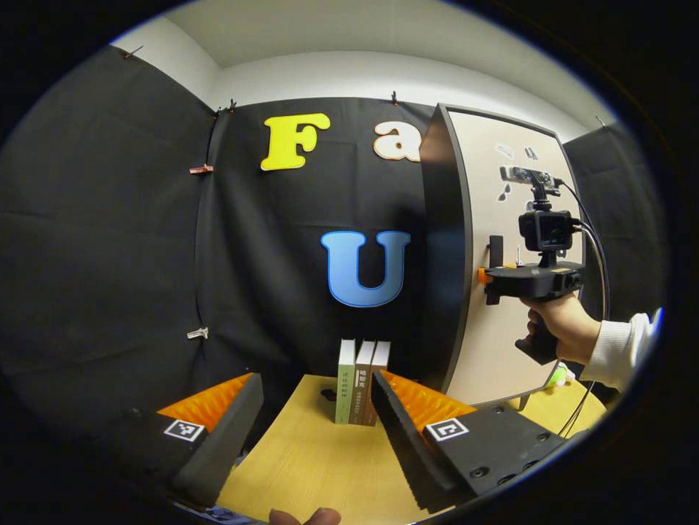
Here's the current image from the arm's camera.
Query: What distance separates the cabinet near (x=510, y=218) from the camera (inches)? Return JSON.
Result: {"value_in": 15.8}
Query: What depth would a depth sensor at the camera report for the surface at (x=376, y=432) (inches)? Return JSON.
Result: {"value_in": 20.0}
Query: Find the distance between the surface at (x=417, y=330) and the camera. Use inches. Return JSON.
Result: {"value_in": 34.9}
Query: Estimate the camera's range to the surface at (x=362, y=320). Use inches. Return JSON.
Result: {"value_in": 34.8}
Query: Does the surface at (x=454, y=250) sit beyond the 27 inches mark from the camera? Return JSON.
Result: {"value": false}
